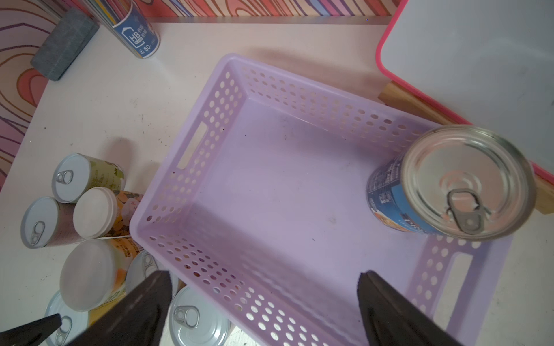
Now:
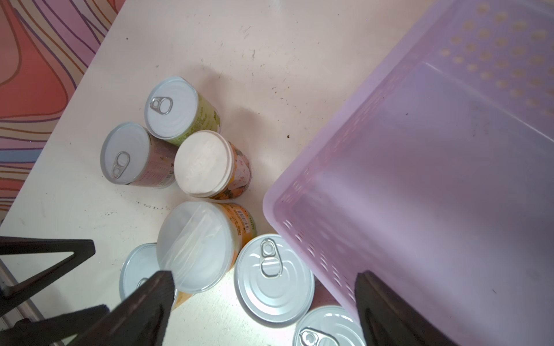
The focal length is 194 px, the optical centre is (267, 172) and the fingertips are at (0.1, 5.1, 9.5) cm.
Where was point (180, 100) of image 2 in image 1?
[78, 169]
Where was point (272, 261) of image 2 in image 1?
[152, 268]
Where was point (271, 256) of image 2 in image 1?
[151, 265]
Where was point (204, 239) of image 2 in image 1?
[93, 267]
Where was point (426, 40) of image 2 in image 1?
[225, 91]
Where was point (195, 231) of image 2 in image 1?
[87, 263]
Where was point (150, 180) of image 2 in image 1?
[67, 237]
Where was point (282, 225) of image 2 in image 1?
[146, 241]
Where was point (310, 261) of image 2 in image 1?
[166, 261]
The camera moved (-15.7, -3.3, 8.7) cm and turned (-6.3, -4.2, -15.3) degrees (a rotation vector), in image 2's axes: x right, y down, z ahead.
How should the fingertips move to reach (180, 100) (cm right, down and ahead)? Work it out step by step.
In image 1: (78, 169)
Lens distortion: small
Corrected for the turn = (78, 169) rotated by (6.3, 4.2, 15.3) degrees = (110, 103)
Shift in x = 110 − 180 = -70 px
Pixels from centre = 110 − 267 = -157 px
Depth = (focal length × move right − pixels from centre × move ahead) ÷ shift = (194 × (-15.7) − (-157) × 8.7) ÷ (-70) = (-3045.8 − (-1365.9)) ÷ (-70) = -1679.9 ÷ (-70) = 24.0 cm
Right of the camera ≈ -10.8 cm
Down from the camera ≈ -8.3 cm
From the fingertips = (right, down, depth) − fingertips = (-10.8, -8.3, 24.0) − (0.1, 5.1, 9.5) = (-10.9, -13.4, 14.5) cm
Between the fingers? no
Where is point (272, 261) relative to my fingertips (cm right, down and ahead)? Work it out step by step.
In image 1: (152, 268)
Lens distortion: small
Corrected for the turn = (152, 268) rotated by (6.3, 4.2, 15.3) degrees = (158, 211)
Shift in x = 158 − 272 = -114 px
Pixels from centre = 158 − 267 = -109 px
Depth = (focal length × move right − pixels from centre × move ahead) ÷ shift = (194 × (-15.7) − (-109) × 8.7) ÷ (-114) = (-3045.8 − (-948.3)) ÷ (-114) = -2097.5 ÷ (-114) = 18.4 cm
Right of the camera ≈ 0.5 cm
Down from the camera ≈ 7.9 cm
From the fingertips = (right, down, depth) − fingertips = (0.5, 7.9, 18.4) − (0.1, 5.1, 9.5) = (0.4, 2.8, 8.9) cm
Between the fingers? no
